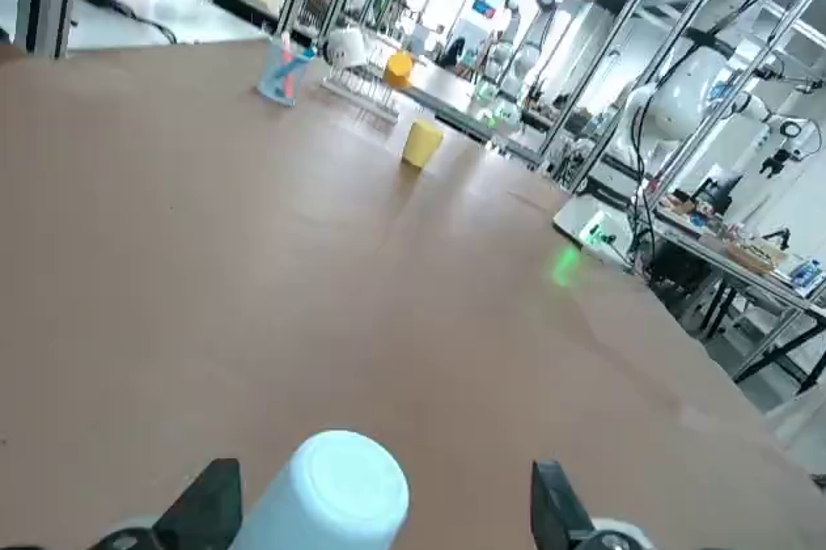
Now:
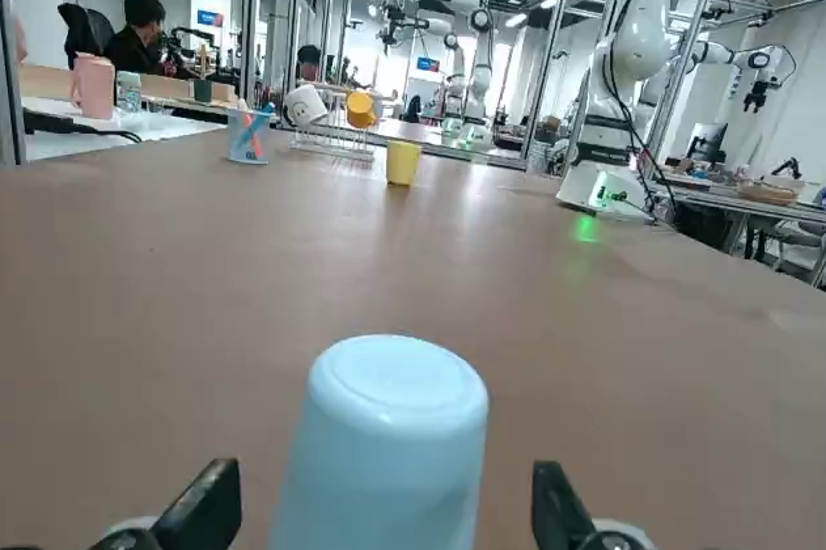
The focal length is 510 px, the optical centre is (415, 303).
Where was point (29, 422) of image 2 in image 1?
[59, 389]
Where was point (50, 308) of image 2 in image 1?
[79, 262]
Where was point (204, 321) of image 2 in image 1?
[207, 308]
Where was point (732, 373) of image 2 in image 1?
[620, 463]
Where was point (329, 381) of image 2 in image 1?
[304, 476]
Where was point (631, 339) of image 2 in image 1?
[554, 408]
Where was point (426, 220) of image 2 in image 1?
[424, 221]
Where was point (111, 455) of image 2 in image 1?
[120, 436]
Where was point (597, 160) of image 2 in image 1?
[600, 199]
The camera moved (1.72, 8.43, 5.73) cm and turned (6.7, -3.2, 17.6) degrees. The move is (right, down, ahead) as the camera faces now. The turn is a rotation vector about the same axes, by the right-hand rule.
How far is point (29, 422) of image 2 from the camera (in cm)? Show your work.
In image 1: (59, 389)
Lens distortion: small
Corrected for the turn = (59, 389) rotated by (-6.7, 3.2, -17.6) degrees = (138, 548)
Shift in y = 548 − 422 = 126 px
Pixels from centre = 548 − 303 = 245 px
Depth = (focal length × move down − pixels from centre × move ahead) / shift = (510 × 8.43 − 245 × 5.73) / 126 = (4299.3 − 1403.85) / 126 = 2895.45 / 126 = 23.0 cm
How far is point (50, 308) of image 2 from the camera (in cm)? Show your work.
In image 1: (79, 262)
Lens distortion: small
Corrected for the turn = (79, 262) rotated by (-6.7, 3.2, -17.6) degrees = (128, 418)
Shift in y = 418 − 308 = 110 px
Pixels from centre = 418 − 303 = 115 px
Depth = (focal length × move down − pixels from centre × move ahead) / shift = (510 × 8.43 − 115 × 5.73) / 110 = (4299.3 − 658.95) / 110 = 3640.35 / 110 = 33.1 cm
